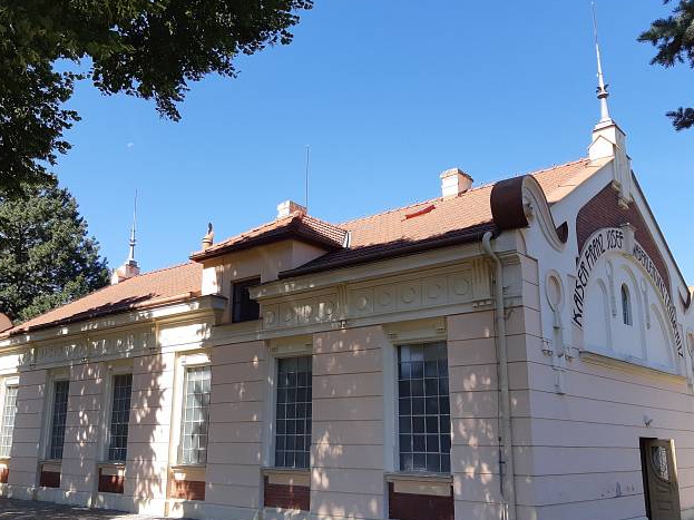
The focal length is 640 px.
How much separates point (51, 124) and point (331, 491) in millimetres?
8682

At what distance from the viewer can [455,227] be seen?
1312cm

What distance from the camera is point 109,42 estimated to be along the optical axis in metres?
7.46

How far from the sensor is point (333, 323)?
13124mm

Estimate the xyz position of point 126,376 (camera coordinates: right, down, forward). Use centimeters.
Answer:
(-619, 329, 1778)

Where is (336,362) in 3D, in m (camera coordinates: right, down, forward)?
(-0.20, 2.07, 12.88)

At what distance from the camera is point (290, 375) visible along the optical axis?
46.3ft

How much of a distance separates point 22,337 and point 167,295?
6.60 metres

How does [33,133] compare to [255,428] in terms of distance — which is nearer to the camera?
[33,133]

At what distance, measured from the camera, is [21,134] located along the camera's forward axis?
1153 cm

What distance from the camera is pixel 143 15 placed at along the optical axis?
959cm

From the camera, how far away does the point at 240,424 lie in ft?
47.0

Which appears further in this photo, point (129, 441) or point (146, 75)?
point (129, 441)

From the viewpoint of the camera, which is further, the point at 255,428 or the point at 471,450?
the point at 255,428

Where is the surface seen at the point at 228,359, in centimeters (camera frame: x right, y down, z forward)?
(-278, 234, 1502)

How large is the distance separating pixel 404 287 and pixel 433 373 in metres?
1.69

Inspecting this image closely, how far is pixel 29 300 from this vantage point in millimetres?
31966

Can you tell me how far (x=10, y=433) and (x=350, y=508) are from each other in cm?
1480

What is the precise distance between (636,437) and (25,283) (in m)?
29.0

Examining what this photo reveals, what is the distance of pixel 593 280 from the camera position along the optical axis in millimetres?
13574

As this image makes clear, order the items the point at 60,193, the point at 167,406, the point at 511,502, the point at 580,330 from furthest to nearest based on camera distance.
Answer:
1. the point at 60,193
2. the point at 167,406
3. the point at 580,330
4. the point at 511,502

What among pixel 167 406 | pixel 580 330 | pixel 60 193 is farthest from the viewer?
pixel 60 193

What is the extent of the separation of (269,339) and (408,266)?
13.4ft
